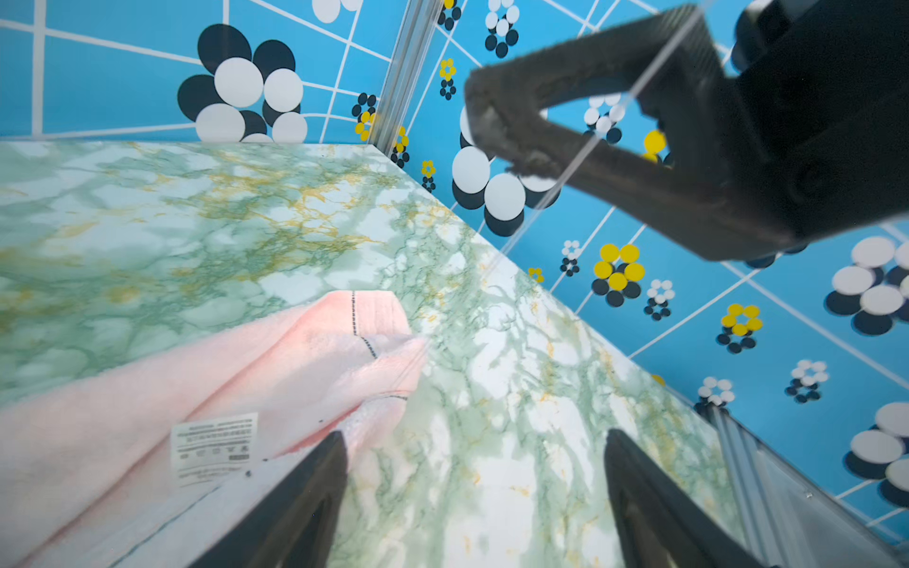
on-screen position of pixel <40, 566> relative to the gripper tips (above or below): Below.
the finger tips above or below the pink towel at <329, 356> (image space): Below.
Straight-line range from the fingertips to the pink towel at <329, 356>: 18.6 cm.
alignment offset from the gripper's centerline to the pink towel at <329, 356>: 10.8 cm left / 8.1 cm down.
